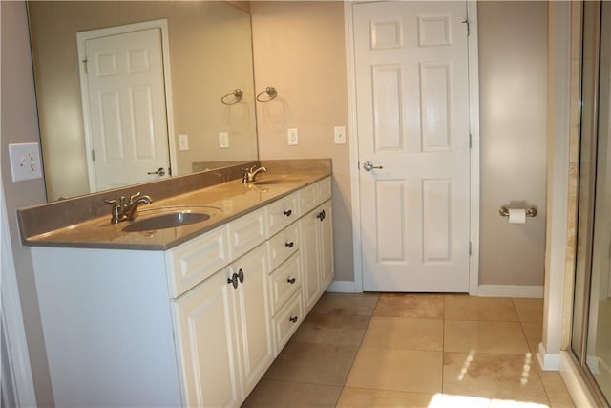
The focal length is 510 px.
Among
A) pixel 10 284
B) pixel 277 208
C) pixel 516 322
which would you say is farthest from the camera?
pixel 516 322

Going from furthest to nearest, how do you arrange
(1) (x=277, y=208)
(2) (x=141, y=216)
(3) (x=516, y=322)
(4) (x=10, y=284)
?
(3) (x=516, y=322)
(1) (x=277, y=208)
(2) (x=141, y=216)
(4) (x=10, y=284)

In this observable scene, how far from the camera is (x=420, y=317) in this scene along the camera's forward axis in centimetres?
310

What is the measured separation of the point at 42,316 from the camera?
1683 mm

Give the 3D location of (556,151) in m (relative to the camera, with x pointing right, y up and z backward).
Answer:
(1.07, 0.23, -2.20)

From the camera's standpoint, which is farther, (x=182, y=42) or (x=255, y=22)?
(x=255, y=22)

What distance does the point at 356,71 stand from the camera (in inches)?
131

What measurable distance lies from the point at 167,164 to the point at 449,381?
1683 millimetres

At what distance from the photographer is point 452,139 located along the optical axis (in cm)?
326

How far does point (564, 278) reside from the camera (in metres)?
2.29

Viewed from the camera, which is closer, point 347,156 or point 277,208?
point 277,208

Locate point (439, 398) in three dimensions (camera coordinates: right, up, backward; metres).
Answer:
(0.57, -0.83, -2.19)

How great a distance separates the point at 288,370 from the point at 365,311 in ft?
2.88

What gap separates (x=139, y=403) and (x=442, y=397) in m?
1.27

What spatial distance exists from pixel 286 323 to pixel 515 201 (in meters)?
1.70

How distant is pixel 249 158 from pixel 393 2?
136 cm

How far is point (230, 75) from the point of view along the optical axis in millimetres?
3232

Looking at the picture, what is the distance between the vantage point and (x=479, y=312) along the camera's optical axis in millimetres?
3121

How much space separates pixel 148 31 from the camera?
2.46 metres

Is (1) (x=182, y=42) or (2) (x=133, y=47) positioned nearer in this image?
(2) (x=133, y=47)

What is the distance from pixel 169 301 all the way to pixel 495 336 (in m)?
1.95

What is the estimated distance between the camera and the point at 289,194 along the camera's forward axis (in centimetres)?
262

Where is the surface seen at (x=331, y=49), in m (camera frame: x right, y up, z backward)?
(0.17, 1.01, -3.36)
